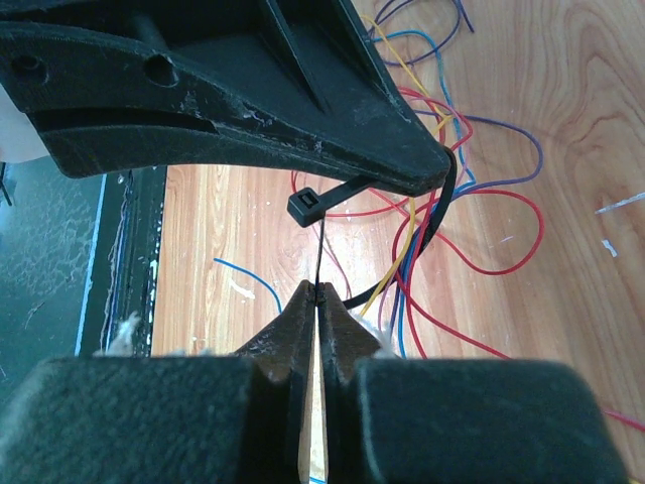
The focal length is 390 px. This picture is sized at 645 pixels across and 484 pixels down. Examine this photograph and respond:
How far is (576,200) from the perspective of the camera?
0.668ft

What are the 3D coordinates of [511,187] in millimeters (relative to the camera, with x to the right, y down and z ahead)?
(110, -30, 223)

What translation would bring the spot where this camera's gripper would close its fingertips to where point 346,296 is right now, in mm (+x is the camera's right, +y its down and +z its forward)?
(24, 19, 113)

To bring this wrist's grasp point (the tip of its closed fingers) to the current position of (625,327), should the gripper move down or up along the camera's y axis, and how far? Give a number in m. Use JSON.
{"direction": "down", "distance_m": 0.021}

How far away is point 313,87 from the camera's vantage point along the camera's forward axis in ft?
0.364

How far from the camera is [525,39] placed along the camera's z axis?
243 millimetres

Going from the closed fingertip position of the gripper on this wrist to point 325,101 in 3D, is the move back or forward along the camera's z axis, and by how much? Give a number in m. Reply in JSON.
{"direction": "back", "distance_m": 0.039}

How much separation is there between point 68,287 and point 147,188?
0.167 m

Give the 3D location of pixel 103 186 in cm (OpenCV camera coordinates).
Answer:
(-27.5, -6.8, 49.4)

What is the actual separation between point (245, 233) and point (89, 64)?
24.0 centimetres

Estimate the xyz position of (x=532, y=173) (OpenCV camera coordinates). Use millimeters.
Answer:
(120, -37, 219)

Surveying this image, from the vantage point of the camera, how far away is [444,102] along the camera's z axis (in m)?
0.262

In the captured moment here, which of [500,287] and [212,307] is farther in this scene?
[212,307]

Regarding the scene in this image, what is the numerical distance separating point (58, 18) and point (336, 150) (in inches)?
2.86

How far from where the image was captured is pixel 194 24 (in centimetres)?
11.1

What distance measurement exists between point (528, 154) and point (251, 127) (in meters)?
0.180

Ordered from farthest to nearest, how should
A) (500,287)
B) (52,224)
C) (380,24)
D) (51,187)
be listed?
1. (51,187)
2. (52,224)
3. (380,24)
4. (500,287)

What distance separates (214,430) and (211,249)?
33.1 cm

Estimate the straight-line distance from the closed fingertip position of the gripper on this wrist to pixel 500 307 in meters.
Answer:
0.121

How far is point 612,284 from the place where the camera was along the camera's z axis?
186mm

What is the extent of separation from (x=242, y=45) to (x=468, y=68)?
19.5 centimetres

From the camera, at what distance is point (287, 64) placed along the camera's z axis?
0.381ft

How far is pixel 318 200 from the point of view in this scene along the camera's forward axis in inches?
4.38

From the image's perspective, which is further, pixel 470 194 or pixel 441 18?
pixel 441 18

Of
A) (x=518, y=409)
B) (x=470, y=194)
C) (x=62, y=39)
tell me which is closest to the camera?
(x=518, y=409)

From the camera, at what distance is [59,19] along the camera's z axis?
91 millimetres
